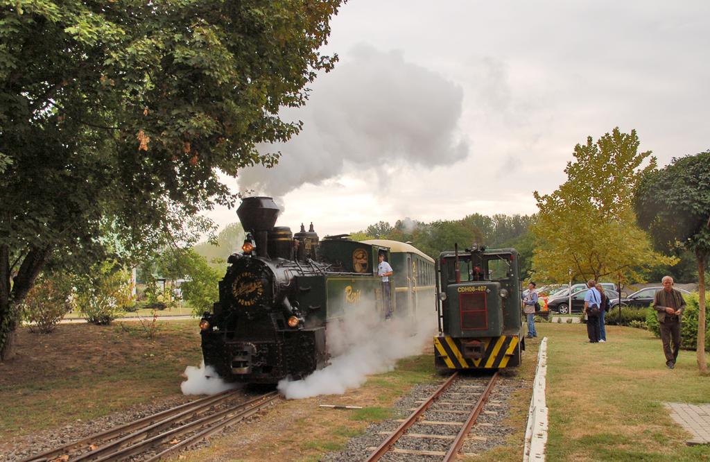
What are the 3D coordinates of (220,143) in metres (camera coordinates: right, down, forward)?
(-2.27, -1.48, 8.75)

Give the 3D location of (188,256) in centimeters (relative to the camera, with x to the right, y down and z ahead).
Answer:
(-443, 68, 1384)

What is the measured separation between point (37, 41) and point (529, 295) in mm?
13033

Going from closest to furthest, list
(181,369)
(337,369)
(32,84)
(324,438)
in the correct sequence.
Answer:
1. (324,438)
2. (32,84)
3. (337,369)
4. (181,369)

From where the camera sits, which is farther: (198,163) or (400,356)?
(400,356)

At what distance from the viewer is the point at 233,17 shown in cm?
880

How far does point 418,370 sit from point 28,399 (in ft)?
22.7

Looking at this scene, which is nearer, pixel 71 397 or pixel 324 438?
pixel 324 438

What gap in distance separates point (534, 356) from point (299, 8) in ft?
29.1

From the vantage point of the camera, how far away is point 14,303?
1065cm

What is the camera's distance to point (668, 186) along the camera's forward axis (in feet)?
26.9

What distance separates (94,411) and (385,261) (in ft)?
23.4

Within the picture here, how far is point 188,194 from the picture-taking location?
32.2 ft

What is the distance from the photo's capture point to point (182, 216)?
12055 millimetres

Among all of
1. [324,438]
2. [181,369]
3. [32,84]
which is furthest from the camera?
[181,369]

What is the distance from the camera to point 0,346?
11141mm

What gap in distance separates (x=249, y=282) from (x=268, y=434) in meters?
3.04

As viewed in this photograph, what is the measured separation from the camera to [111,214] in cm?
1022

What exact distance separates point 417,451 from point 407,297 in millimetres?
9269

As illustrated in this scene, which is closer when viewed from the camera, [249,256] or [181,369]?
[249,256]

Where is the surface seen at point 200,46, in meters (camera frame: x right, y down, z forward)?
(-2.28, -2.74, 7.68)

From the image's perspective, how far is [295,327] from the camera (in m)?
8.66

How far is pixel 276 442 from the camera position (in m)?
5.84
